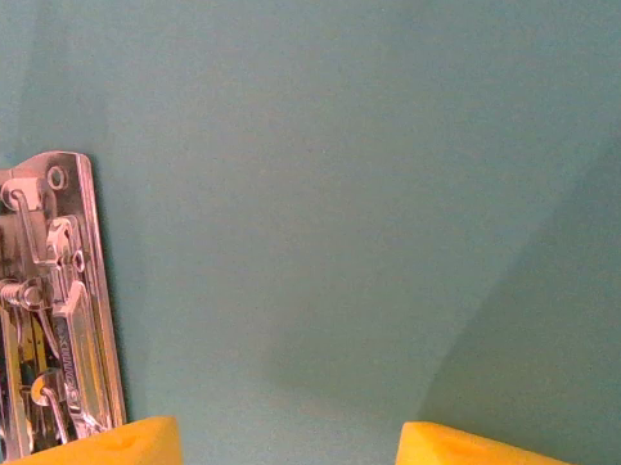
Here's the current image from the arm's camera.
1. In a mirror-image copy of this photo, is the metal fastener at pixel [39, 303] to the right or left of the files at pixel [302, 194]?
Right.
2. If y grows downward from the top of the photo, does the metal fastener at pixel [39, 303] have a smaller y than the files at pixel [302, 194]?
No.
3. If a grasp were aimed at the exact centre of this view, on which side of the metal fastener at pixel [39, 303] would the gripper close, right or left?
Right.
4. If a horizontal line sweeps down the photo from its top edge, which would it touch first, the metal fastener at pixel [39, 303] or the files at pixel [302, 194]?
The files.
